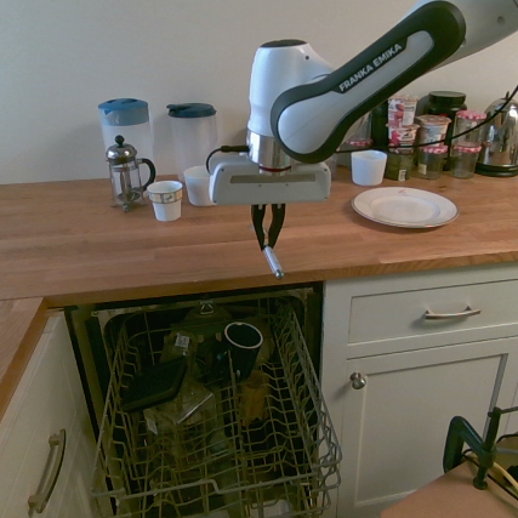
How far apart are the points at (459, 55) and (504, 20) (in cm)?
5.6
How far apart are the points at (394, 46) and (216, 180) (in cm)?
34.5
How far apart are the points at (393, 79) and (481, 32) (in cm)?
10.5
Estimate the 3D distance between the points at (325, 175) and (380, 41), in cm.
28.2
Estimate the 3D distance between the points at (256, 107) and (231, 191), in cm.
14.3
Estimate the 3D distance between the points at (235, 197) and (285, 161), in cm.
10.3
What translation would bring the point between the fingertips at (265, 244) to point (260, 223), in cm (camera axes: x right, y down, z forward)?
-0.7, -3.7, -3.8
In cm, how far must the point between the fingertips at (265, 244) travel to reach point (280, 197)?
10.7
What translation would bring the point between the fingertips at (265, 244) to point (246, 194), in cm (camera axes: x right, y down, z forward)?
-2.7, -8.4, -8.1
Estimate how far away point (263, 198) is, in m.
0.803
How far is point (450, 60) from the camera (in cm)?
55.6
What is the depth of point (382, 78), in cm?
56.0
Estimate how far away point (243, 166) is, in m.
0.766
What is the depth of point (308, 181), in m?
0.806
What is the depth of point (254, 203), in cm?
81.2
